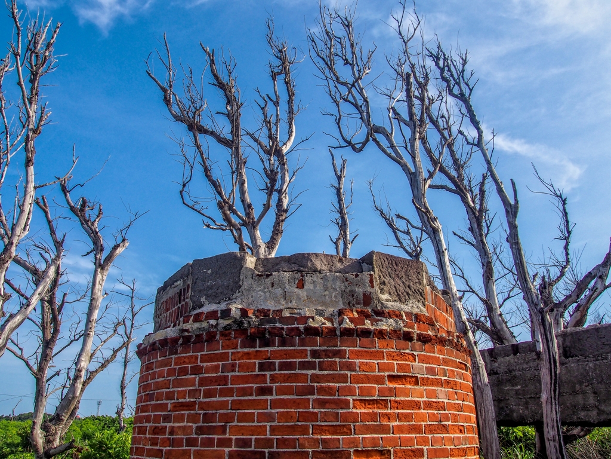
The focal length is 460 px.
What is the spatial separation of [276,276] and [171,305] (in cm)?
110

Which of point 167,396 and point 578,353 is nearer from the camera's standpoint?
point 167,396

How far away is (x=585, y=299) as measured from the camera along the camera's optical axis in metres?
8.22

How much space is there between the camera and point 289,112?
9.84 metres

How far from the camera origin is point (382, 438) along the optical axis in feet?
10.0

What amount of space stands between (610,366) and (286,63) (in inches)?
315

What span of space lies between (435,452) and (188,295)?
2.18 metres

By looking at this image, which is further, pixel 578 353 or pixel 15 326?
pixel 15 326

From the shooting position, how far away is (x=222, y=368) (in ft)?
10.7

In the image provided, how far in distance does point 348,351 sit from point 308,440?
0.63 metres

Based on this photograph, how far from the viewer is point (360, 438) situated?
301cm

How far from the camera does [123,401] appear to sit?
798 inches

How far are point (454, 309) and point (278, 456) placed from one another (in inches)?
194

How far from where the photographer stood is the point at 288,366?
3.16m

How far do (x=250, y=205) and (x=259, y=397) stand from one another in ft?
18.6

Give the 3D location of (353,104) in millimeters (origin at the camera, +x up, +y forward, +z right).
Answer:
(2729, 10133, 1053)

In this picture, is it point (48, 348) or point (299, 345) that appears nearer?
point (299, 345)

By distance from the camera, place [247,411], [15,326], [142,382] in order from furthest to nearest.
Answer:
[15,326], [142,382], [247,411]

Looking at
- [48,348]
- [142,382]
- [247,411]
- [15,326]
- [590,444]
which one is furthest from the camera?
[48,348]

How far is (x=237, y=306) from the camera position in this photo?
3428 millimetres

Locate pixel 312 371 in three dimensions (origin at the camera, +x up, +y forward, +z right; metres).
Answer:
(-0.96, 3.14, 0.05)

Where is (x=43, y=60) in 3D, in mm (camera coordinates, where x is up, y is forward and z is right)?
(3828, 10492, -5942)

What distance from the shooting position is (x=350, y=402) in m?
3.08
